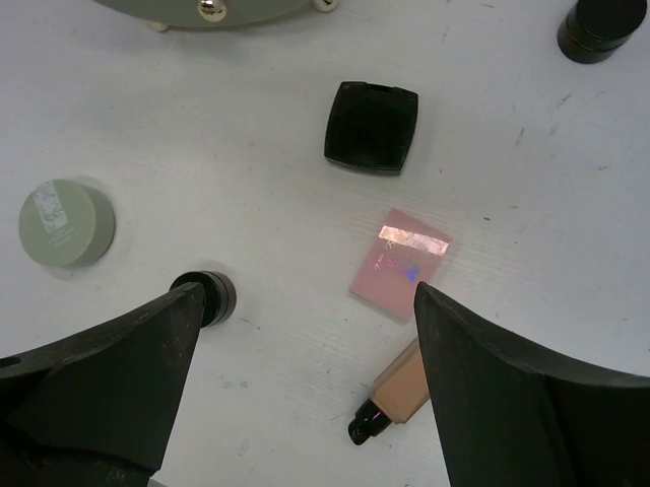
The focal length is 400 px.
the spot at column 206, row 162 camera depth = 0.347m
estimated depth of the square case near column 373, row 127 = 0.304m
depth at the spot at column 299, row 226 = 0.330m
